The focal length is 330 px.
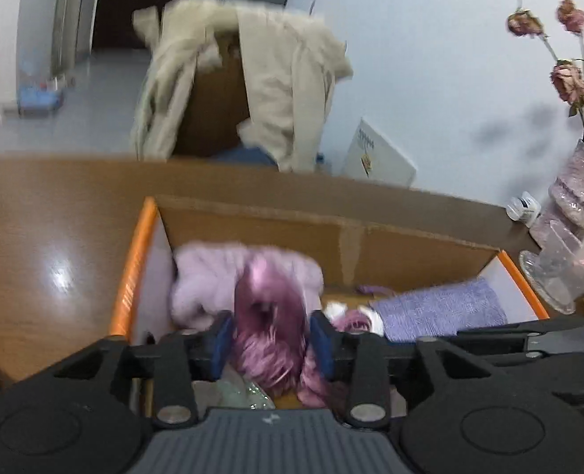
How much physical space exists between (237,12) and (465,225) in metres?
0.735

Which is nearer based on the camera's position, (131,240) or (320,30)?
(131,240)

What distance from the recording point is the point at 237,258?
0.719 feet

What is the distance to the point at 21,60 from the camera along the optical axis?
5.022 feet

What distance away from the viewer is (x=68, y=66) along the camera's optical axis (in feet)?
8.722

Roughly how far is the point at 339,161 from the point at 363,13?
0.772 meters

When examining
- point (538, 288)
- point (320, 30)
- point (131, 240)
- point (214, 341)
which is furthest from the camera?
point (320, 30)

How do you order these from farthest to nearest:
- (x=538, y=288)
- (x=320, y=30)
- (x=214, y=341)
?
(x=320, y=30)
(x=538, y=288)
(x=214, y=341)

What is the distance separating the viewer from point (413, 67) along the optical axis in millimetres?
1070

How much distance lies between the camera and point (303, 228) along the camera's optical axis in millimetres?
234

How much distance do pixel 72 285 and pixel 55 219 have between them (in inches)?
3.29

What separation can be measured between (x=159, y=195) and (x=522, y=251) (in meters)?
0.585

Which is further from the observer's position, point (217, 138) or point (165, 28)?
point (217, 138)

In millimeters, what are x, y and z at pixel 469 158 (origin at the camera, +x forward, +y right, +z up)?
(867, 532, 232)

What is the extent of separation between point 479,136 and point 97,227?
96.7cm

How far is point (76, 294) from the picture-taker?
0.664 ft

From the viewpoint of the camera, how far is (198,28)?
68.8cm

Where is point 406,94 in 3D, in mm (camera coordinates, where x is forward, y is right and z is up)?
(1118, 437, 536)

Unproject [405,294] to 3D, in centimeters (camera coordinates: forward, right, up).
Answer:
(28.6, 10.3, -5.2)

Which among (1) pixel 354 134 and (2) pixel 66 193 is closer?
(2) pixel 66 193

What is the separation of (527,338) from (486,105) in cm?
89.9

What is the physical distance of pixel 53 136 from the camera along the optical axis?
1.632 m

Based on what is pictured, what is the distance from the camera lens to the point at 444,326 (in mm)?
252
